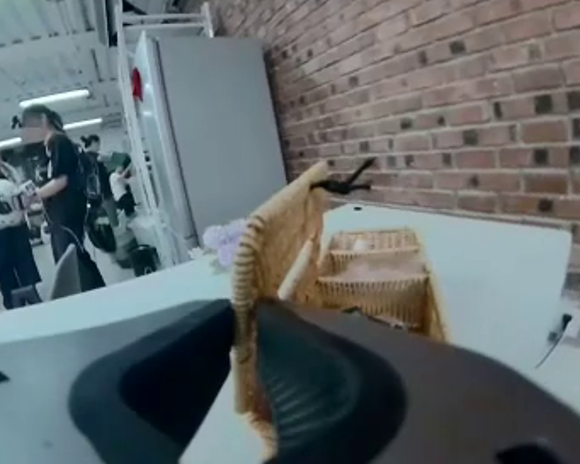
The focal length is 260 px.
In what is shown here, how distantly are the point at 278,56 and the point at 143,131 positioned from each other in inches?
31.51

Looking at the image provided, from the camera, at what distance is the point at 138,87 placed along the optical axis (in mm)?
895

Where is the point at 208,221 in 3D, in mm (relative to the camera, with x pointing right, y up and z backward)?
(-329, 34, -1015)

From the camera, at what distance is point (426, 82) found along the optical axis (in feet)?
2.03

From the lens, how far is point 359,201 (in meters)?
1.00

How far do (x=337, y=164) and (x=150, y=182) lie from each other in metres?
1.02

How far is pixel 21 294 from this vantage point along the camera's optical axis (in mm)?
728

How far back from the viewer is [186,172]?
0.92 meters

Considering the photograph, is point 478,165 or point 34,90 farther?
point 34,90

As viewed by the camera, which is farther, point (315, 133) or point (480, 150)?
point (315, 133)

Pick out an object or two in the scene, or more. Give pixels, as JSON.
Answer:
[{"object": "wicker lid", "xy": [271, 226]}]

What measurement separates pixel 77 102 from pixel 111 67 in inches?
32.67

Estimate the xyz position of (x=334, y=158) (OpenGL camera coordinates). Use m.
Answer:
(0.185, 0.290, -1.017)

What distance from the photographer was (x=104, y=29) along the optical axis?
1.71m

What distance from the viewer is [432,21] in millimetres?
513

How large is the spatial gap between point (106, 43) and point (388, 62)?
3.22 metres

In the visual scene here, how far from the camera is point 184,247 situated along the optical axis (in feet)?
3.38

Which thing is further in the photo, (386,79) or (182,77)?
(182,77)
